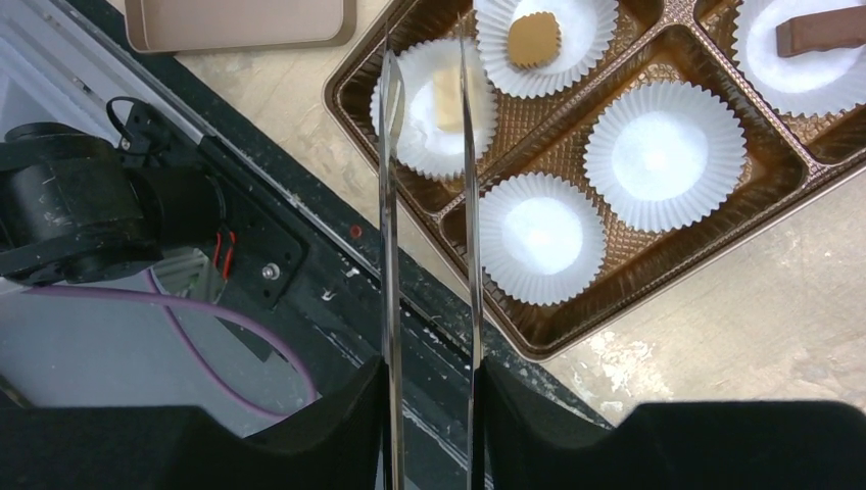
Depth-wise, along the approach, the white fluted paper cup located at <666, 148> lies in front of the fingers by 5.1 inches.
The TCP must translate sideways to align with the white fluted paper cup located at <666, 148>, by 5.0 inches right.
